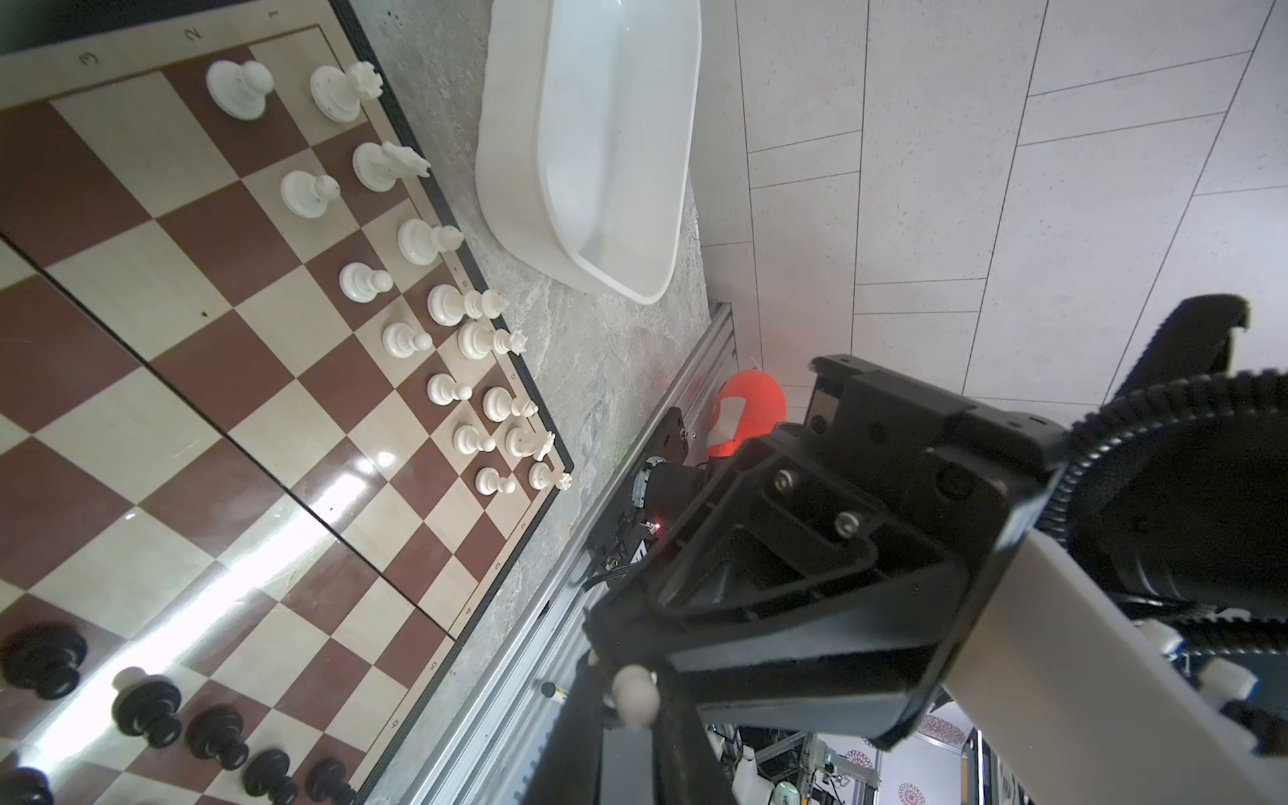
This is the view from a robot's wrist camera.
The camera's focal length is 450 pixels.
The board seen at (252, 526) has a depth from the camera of 18 centimeters.
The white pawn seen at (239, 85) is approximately 2 centimeters in width.
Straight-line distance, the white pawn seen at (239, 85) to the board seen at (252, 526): 15 centimeters.
